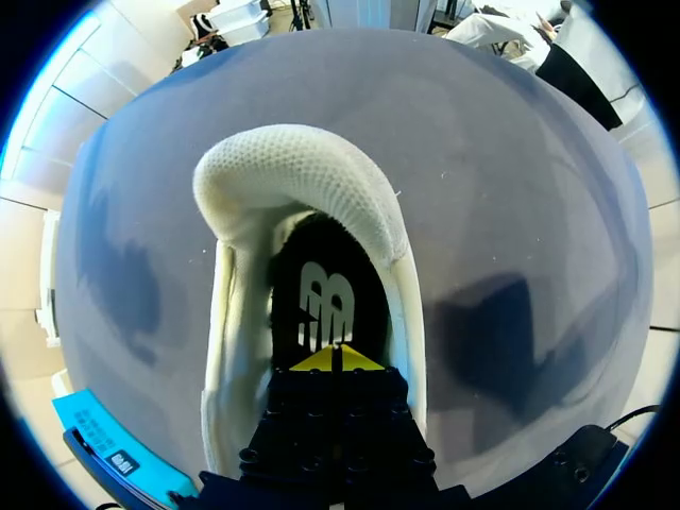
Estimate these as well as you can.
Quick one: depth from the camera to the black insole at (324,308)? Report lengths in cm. Roughly 11.4 cm.
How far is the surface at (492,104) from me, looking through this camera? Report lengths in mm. Roughly 149 mm.
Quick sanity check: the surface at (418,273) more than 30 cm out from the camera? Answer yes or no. No.
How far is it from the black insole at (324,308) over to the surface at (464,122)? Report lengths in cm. Roughly 19.6 cm.
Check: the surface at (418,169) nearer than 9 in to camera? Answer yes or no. Yes.
